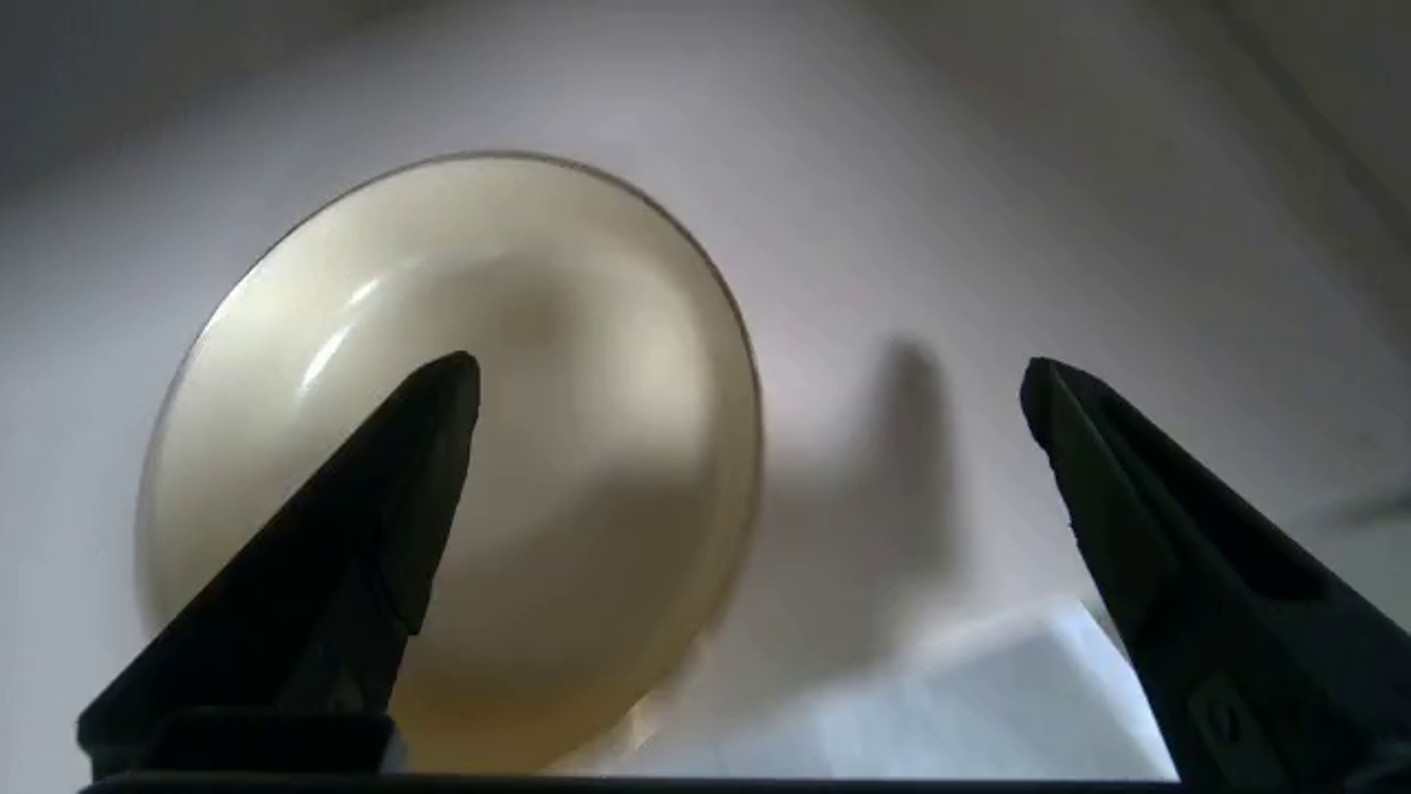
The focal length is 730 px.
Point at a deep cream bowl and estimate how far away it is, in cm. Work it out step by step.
Position in the image: (501, 256)
Edges: (220, 305), (726, 593)
Span in the image = √((726 − 220)² + (593 − 305)²) = 582 px
True span ≈ 14.5 cm
Distance from the camera = focal length × true span ÷ span in the image = 730 × 14.5 ÷ 582 = 18.2 cm
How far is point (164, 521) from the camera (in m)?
0.17
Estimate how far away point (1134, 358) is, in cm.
15.3
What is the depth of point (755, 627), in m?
0.16
